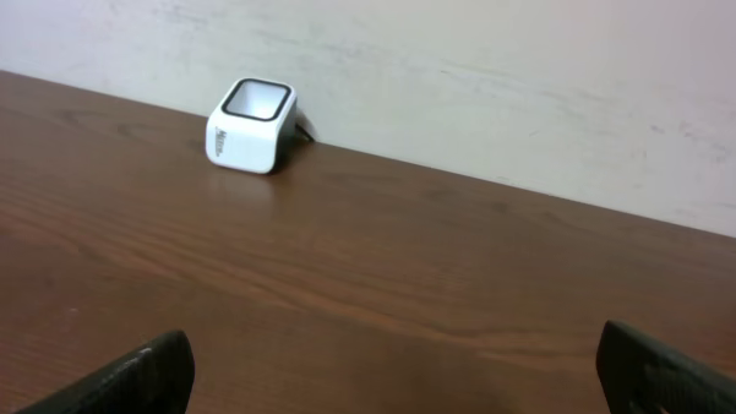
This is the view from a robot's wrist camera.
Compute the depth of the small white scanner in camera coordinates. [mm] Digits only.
481

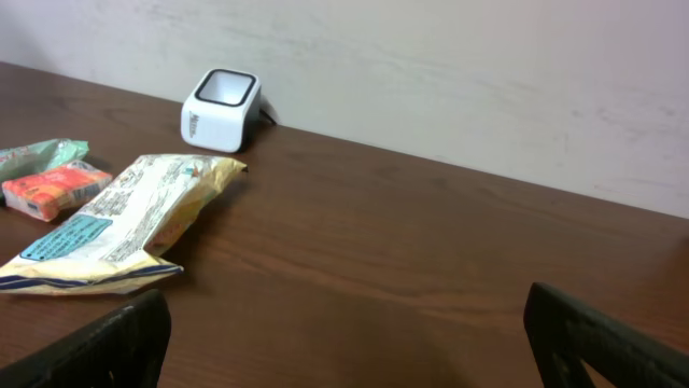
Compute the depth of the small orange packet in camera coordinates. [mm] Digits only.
315

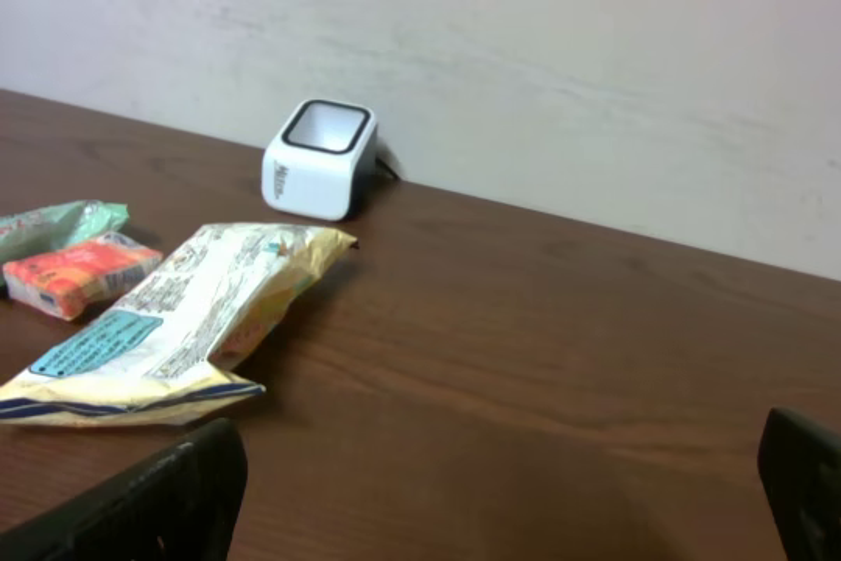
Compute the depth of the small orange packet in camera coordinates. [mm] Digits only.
313

